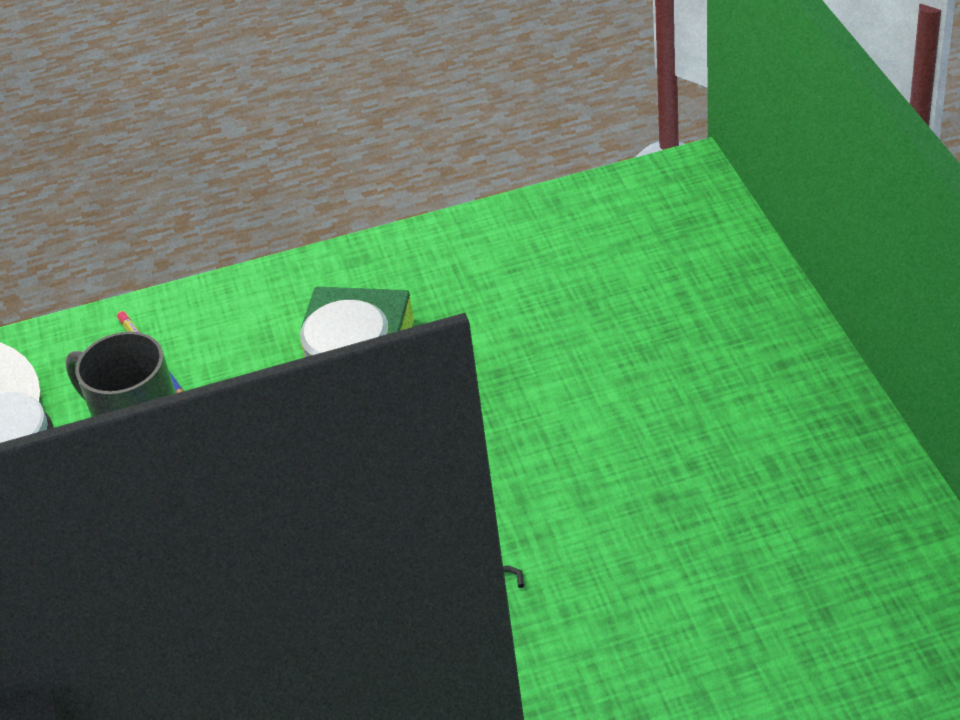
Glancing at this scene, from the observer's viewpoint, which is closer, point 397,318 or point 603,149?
point 397,318

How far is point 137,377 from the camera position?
1516 mm

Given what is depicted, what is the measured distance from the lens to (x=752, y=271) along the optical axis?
1604 millimetres

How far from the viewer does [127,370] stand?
1.508 meters

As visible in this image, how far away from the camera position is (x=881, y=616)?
131.6 centimetres

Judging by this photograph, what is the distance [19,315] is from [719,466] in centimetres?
192.1

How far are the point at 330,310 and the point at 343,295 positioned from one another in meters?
0.123

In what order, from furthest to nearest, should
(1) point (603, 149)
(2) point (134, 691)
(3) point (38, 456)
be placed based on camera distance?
1. (1) point (603, 149)
2. (2) point (134, 691)
3. (3) point (38, 456)

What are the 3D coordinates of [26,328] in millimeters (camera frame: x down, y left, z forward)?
(-30, 430, 1644)

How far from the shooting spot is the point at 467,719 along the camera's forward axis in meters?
1.143

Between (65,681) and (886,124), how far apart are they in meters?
0.736

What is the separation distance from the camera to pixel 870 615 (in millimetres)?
1318

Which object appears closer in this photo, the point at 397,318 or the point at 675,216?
the point at 397,318

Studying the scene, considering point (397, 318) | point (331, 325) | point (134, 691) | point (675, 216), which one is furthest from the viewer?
point (675, 216)

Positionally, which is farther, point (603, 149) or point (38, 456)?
point (603, 149)

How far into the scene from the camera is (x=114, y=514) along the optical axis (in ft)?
3.023

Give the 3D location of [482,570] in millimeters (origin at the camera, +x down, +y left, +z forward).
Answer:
(127, -2, 1045)

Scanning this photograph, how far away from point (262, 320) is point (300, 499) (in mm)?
682

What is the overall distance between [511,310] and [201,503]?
69.7cm

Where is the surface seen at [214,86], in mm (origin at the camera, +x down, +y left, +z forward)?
(-553, 537, 3506)

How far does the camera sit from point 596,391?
1.513 meters

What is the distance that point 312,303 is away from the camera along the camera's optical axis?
1575 millimetres

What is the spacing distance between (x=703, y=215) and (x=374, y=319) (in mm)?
390
